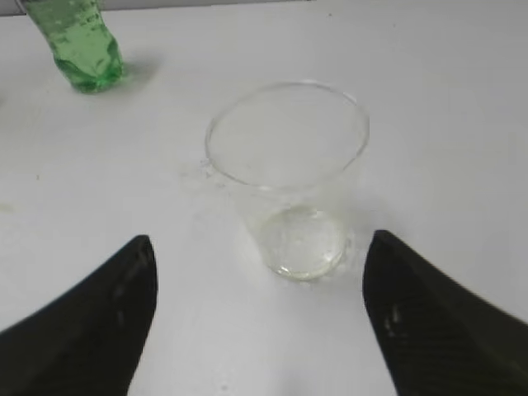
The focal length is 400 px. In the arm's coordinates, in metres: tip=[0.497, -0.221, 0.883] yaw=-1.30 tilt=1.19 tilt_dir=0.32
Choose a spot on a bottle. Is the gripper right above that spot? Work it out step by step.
Bottle: at (85, 49)
Where the gripper would land: (281, 382)
Offset right in the image ≈ -0.162 m
Offset up in the image ≈ 0.277 m
Image right, in the arm's axes = (cos(yaw), sin(yaw)) = (cos(-1.30), sin(-1.30)) = (0.267, -0.964)
Image up, in the arm's axes = (-sin(yaw), cos(yaw)) = (0.964, 0.267)
Move = offset right · image right + offset up · image up = -0.162 · (0.267, -0.964) + 0.277 · (0.964, 0.267) = (0.224, 0.230) m
New position = tip + move = (0.497, -0.221) + (0.224, 0.230) = (0.721, 0.009) m
Distance to move = √(0.224² + 0.230²) = 0.321 m
Lined up (within 0.02 m)? 0.321 ≥ 0.02, so no
